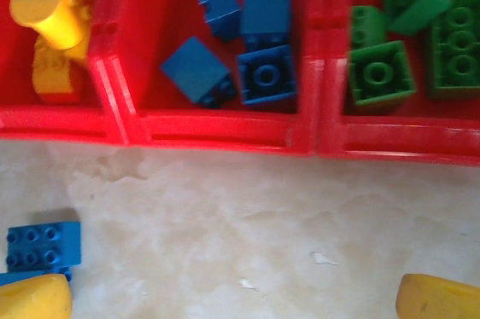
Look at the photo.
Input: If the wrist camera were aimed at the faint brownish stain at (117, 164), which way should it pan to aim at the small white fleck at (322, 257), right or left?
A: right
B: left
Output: A
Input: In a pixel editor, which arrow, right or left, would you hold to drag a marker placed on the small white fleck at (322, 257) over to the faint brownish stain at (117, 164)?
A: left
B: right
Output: A
